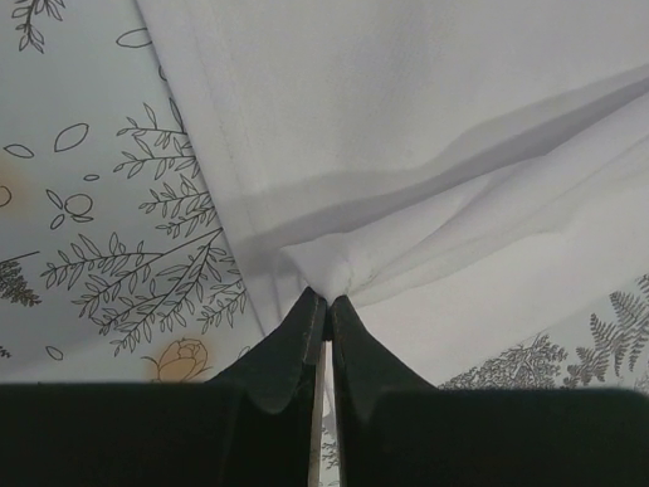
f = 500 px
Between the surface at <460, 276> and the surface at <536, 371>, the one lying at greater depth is the surface at <536, 371>.
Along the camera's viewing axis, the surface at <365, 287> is 18.7 cm out.
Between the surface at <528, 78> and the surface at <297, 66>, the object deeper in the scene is the surface at <528, 78>.
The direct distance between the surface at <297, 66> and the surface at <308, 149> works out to 2.6 cm.
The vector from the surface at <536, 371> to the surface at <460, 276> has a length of 9.3 cm.
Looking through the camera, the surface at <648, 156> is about 22.9 cm away.
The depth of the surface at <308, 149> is 16.0 cm.
